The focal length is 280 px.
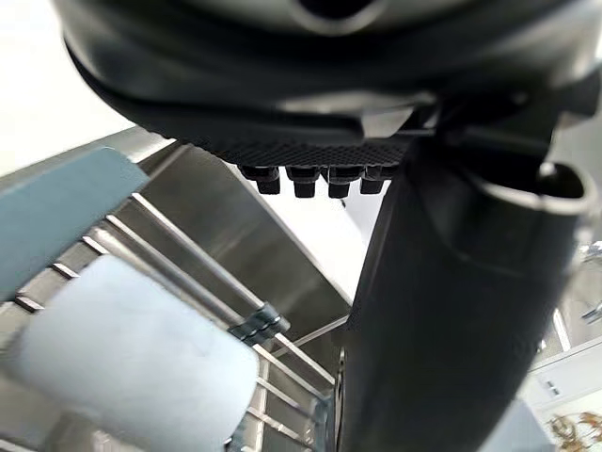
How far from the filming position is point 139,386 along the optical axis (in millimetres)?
146

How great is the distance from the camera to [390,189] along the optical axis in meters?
0.060

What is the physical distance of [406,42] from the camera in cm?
3.7

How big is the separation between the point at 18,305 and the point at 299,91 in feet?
0.556

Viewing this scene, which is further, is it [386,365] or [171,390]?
[171,390]

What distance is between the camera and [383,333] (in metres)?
0.060

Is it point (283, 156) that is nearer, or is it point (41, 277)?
point (283, 156)

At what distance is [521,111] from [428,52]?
0.018 m

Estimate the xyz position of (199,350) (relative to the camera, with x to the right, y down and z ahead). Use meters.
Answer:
(-0.073, 0.071, 0.179)

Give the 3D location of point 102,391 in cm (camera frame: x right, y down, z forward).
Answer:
(-10.2, 7.3, 13.5)

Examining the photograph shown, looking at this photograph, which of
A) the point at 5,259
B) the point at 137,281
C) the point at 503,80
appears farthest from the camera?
the point at 137,281

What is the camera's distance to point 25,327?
0.407 ft

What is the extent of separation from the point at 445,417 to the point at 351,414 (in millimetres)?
26

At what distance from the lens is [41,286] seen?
0.141 meters

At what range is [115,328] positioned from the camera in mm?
149

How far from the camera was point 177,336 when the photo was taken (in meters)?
0.173

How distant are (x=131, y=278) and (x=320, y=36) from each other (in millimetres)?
183
